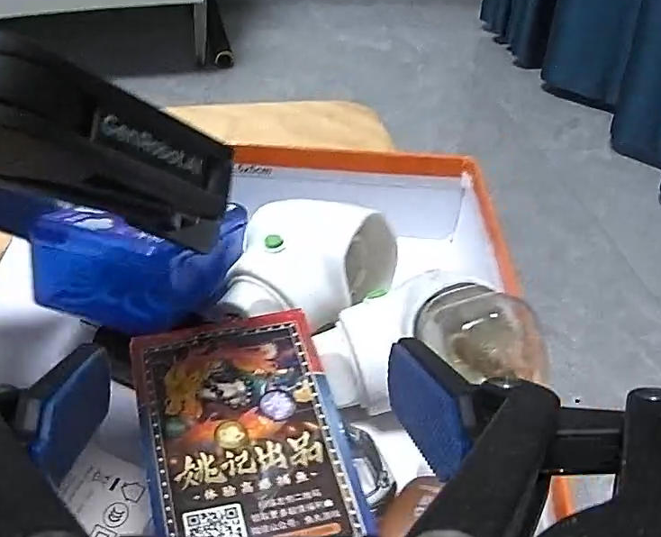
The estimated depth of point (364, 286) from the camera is 265 millimetres.
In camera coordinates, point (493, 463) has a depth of 78 millimetres.
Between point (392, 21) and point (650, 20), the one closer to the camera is point (650, 20).
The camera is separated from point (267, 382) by 199 millimetres.
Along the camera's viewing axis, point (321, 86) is 1337 millimetres out.
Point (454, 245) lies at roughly 330 millimetres from the camera.
